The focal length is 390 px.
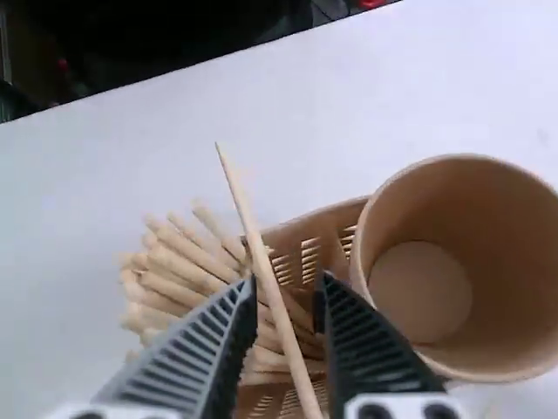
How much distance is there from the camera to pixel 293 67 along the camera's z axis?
14.50 inches

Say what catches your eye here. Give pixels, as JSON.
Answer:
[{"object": "single chopstick", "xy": [257, 236]}]

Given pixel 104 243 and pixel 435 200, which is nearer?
pixel 435 200

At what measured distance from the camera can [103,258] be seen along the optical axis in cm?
31.6

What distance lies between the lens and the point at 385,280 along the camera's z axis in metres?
0.206

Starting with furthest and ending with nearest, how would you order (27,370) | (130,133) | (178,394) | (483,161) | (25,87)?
(25,87)
(130,133)
(27,370)
(483,161)
(178,394)

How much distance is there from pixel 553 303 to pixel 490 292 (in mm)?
43

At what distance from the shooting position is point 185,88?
0.365 m

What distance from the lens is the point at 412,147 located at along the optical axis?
1.106 feet

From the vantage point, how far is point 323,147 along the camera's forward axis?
34.1 centimetres

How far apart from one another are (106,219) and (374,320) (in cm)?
28.2

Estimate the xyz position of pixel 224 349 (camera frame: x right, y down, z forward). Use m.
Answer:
(-0.013, 0.034, 0.096)

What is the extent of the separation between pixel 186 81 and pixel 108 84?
0.372 m

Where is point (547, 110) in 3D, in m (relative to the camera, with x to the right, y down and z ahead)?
(0.235, -0.088, 0.344)

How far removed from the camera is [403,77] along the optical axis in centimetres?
36.0

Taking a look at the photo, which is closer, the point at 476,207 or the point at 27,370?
the point at 476,207

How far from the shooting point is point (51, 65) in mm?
1187

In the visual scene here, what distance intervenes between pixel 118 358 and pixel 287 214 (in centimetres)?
16.7
